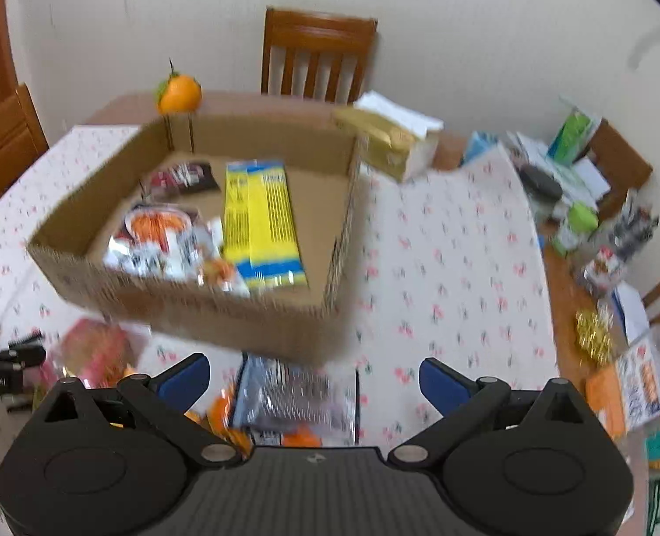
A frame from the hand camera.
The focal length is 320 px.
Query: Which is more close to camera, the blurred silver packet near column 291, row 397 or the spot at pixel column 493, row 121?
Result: The blurred silver packet near column 291, row 397
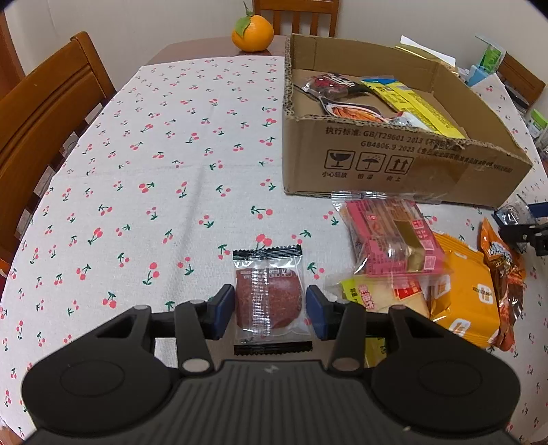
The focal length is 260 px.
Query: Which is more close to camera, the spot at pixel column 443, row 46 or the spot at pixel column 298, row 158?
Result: The spot at pixel column 298, row 158
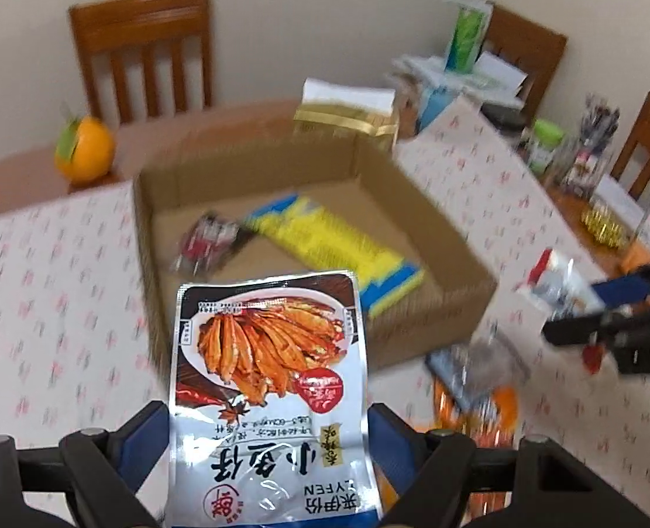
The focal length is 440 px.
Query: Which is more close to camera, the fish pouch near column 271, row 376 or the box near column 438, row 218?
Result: The fish pouch
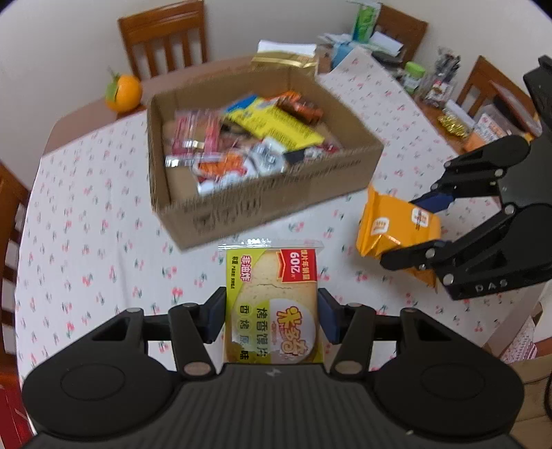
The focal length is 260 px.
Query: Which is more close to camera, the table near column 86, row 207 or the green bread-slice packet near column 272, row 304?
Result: The green bread-slice packet
